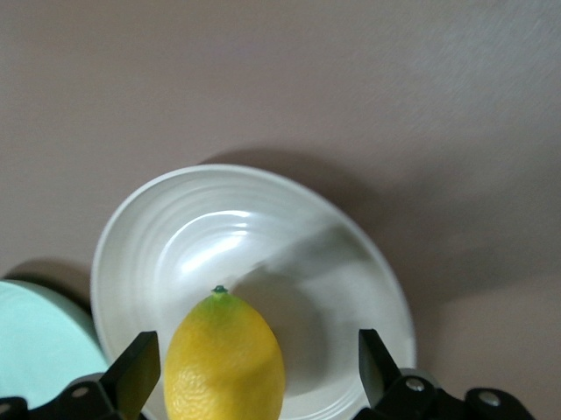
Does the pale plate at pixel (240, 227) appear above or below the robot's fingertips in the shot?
Above.

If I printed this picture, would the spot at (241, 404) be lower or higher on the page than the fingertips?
Lower.

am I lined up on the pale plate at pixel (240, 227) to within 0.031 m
No.

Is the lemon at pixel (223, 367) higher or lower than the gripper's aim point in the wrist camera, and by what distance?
Down 0.008 m.

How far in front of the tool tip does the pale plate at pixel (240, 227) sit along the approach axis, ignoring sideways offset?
0.034 m.

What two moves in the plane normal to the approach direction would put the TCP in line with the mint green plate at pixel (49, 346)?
Left 0.181 m, then down 0.065 m.

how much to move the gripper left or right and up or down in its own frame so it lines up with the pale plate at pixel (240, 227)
Left 0.013 m, then up 0.047 m.

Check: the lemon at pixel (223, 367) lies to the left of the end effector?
Yes.

